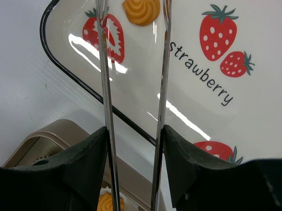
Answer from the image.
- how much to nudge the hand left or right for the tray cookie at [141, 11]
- Right: 0.2 in
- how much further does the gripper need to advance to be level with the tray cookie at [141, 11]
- 4.7 in
